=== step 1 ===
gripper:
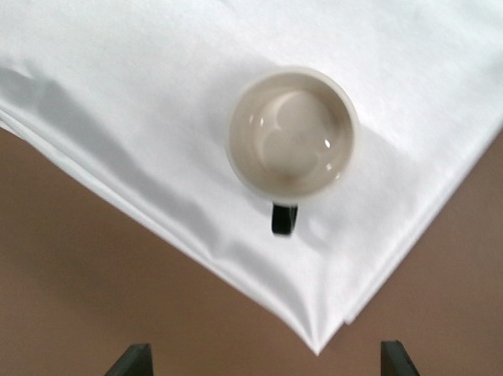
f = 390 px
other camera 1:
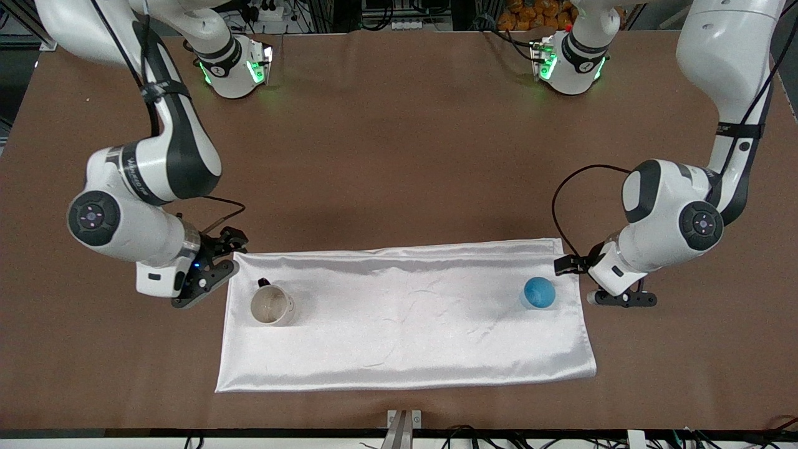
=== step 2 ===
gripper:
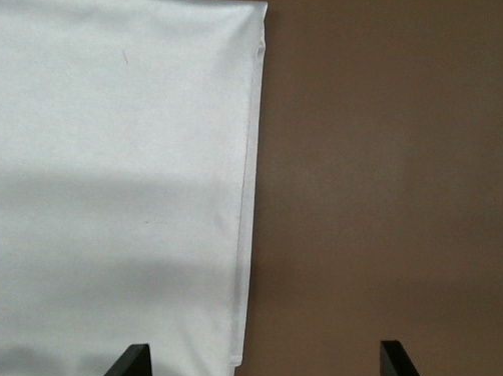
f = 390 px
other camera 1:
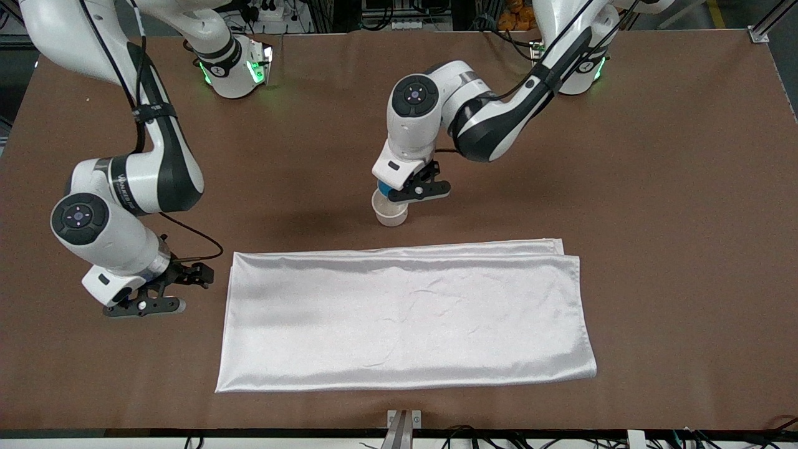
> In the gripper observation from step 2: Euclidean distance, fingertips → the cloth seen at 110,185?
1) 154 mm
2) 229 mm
2)
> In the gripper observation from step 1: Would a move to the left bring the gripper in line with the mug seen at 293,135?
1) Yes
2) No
2)
